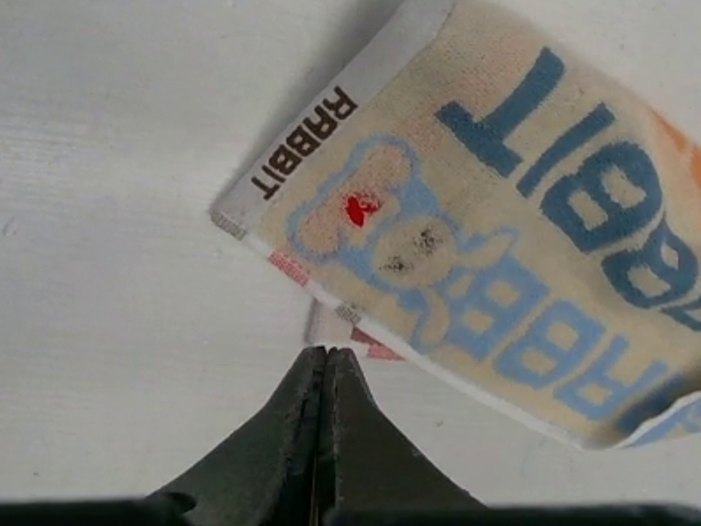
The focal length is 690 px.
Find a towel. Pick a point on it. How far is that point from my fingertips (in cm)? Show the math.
Where the fingertips would meet: pixel (330, 355), depth ≈ 14.8 cm
Towel: pixel (484, 201), depth ≈ 23.9 cm
Forward = object depth − fingertip depth = 23.9 − 14.8 = 9.1 cm
Right of the fingertips ≈ 4.9 cm
Down from the fingertips ≈ -3.8 cm
Distance = √(forward² + right² + down²) = √(9.1² + 4.9² + (-3.8)²) = 11.0 cm
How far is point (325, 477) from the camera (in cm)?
8.2
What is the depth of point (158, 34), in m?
0.207
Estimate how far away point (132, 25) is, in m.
0.205
